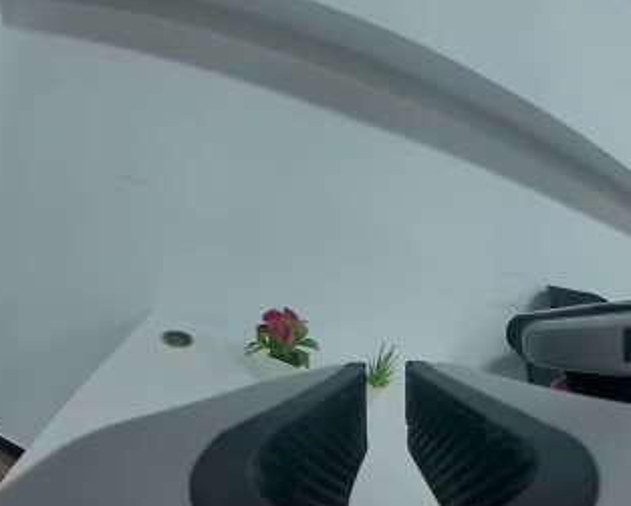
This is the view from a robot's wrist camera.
(1) Need the closer of pixel (283, 339) and pixel (313, 240) to the camera.
Solution: Pixel (283, 339) is nearer.
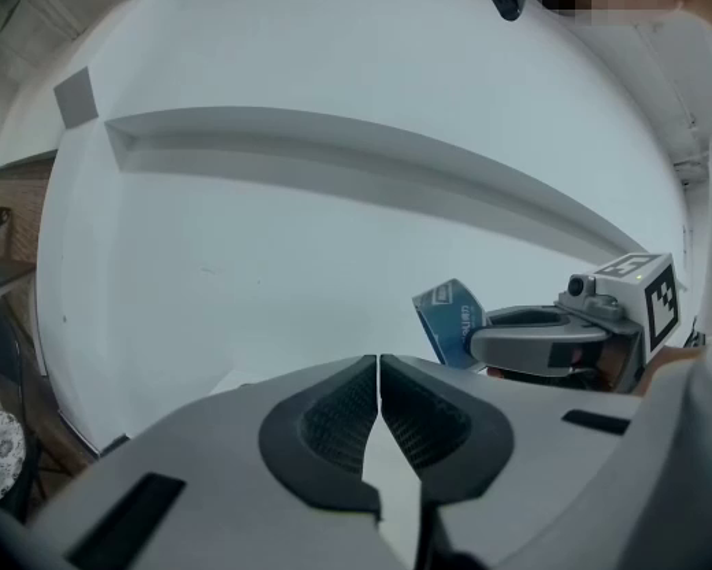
(2) Need the closer of pixel (282, 310) and pixel (260, 97) to the camera.
Solution: Pixel (260, 97) is nearer.
